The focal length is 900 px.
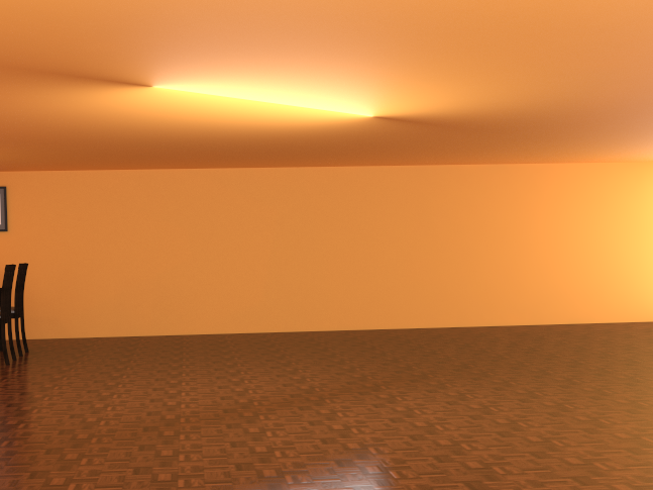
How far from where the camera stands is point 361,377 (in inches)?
241

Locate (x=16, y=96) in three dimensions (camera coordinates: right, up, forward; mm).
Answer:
(-1611, 774, 4578)

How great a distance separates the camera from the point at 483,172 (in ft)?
31.7

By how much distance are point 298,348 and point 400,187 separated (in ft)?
8.04

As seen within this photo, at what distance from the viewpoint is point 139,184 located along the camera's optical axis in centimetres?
910

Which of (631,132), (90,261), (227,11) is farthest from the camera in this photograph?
(90,261)

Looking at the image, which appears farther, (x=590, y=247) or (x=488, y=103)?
(x=590, y=247)

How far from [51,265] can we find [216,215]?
1759mm

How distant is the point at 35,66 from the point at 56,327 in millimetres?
5573

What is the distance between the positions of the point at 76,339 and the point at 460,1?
6681 millimetres

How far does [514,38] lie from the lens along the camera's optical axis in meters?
3.68

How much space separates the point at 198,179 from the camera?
9193 mm

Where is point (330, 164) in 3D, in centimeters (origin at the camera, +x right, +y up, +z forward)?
(4, 81, 911)

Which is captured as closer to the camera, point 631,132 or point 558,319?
point 631,132

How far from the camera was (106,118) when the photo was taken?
5.47 meters

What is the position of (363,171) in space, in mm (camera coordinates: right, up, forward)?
(384, 767, 9461)

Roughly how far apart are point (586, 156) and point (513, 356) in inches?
109

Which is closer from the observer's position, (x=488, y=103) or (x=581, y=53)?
(x=581, y=53)

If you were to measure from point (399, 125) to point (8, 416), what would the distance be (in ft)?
10.6

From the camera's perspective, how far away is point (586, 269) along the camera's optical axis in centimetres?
983

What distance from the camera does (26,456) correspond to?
3851mm

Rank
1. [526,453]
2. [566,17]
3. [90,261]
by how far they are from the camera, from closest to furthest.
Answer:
1. [566,17]
2. [526,453]
3. [90,261]

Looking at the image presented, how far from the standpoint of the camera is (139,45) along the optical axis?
3537 millimetres
